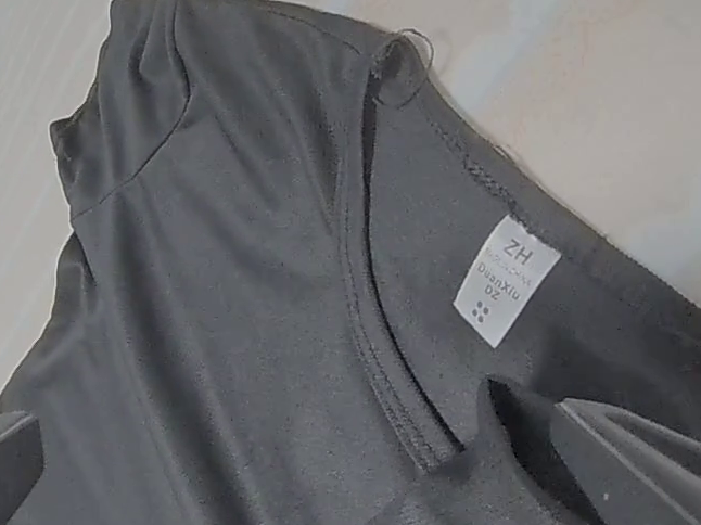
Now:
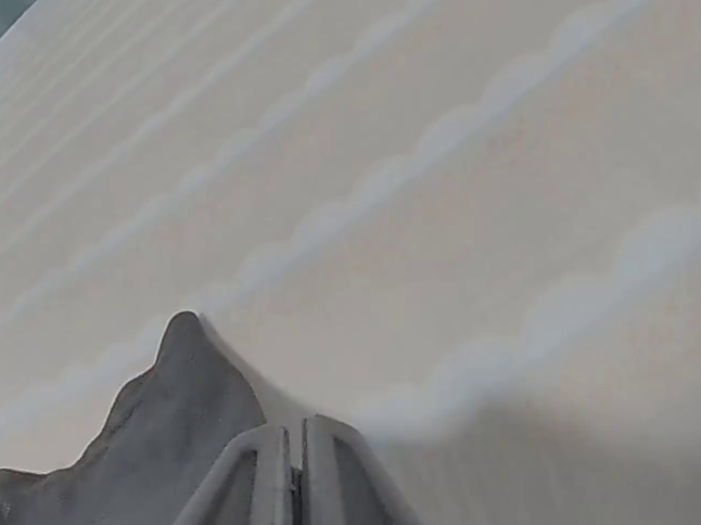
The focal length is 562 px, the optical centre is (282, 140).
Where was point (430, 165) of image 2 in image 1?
out of view
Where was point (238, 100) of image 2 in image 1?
out of view
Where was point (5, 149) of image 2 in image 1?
[27, 30]
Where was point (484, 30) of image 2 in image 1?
out of view
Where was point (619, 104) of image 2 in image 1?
out of view
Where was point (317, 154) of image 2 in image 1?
out of view
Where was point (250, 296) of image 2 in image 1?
out of view
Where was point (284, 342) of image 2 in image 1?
out of view
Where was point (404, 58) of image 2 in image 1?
out of view
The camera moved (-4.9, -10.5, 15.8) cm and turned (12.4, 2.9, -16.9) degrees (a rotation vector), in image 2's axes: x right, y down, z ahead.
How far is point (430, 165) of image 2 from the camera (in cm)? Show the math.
Match in image 1: out of view, so can't triangulate
Estimated depth ≈ 18.6 cm
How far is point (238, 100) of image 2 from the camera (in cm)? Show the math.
Match in image 1: out of view, so can't triangulate
Estimated depth ≈ 29.4 cm
